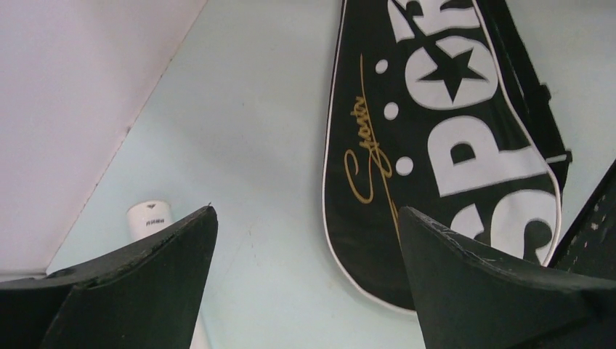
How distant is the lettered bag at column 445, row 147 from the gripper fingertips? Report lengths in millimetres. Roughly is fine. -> 232
